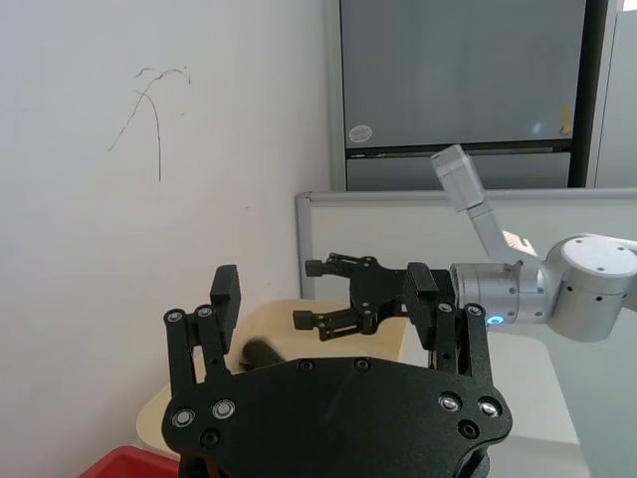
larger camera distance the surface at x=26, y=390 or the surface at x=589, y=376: The surface at x=589, y=376.
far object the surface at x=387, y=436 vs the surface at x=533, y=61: The surface at x=533, y=61.
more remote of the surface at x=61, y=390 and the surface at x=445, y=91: The surface at x=445, y=91.
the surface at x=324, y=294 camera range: 104.6 cm.
